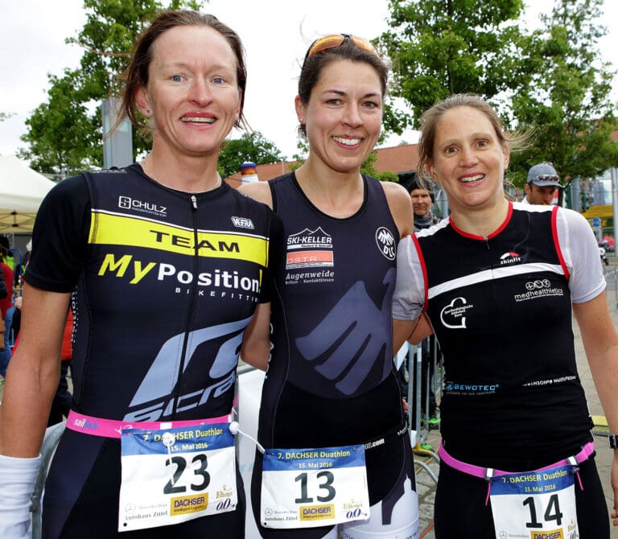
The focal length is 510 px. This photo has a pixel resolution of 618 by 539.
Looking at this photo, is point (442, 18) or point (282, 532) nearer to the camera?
point (282, 532)

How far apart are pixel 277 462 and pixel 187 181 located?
3.36 ft

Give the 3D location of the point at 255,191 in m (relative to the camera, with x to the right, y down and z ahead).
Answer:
(-0.22, -0.32, 2.04)

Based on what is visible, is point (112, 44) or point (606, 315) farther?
point (112, 44)

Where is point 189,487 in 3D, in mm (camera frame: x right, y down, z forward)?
(-344, 627, 1459)

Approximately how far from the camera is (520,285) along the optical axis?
1.77m

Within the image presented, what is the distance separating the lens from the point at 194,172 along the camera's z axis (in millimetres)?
1658

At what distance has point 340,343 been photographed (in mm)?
1880

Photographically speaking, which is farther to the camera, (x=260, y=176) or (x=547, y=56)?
(x=260, y=176)

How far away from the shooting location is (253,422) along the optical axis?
2549mm

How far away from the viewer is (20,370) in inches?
54.0

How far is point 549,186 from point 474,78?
7.14 meters

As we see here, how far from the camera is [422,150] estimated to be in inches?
88.3

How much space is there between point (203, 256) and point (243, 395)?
1192mm

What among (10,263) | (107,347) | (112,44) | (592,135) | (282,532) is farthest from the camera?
(592,135)

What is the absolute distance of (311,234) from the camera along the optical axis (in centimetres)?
194

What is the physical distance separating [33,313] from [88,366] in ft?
0.68

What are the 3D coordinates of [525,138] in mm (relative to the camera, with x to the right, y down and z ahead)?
(1008, -610, 2363)

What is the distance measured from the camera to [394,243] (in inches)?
81.9

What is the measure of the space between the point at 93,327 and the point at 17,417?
0.30 metres

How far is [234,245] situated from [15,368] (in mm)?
698

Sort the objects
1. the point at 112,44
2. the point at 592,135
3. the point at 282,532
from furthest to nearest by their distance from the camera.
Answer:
the point at 592,135, the point at 112,44, the point at 282,532

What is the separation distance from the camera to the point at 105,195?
1459mm
